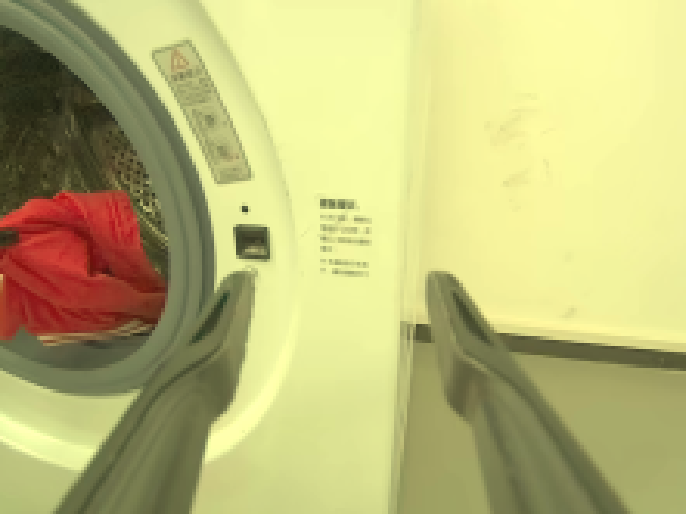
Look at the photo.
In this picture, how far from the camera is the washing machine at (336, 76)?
Roughly 8.4 inches from the viewpoint.
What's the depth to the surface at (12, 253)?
I'd estimate 13.8 inches.
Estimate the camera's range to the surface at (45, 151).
26.0 inches or so.
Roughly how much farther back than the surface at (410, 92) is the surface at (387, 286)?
My estimate is 1.8 inches.
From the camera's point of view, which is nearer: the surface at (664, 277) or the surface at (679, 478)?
The surface at (679, 478) is in front.
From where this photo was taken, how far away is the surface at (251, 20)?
Around 8.3 inches.
